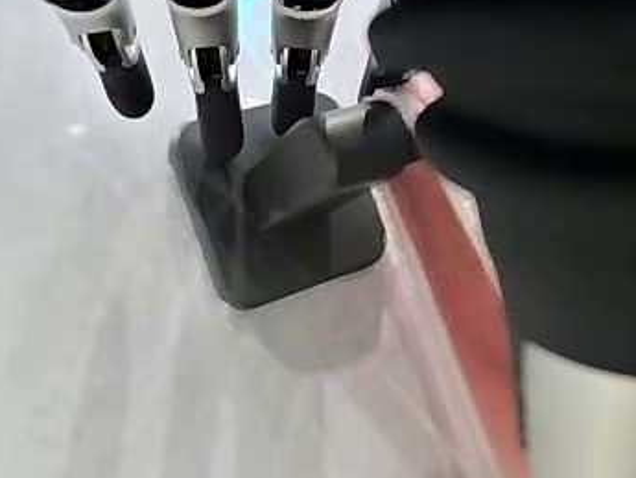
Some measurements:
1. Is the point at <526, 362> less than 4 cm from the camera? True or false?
False.
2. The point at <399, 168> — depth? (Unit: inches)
Roughly 5.9 in.
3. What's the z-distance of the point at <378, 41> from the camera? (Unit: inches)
Roughly 2.1 in.
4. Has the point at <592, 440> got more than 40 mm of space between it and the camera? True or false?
True.
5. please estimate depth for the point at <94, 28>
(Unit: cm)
Roughly 12.7 cm.
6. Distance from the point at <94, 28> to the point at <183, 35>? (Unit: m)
Roughly 0.038 m.
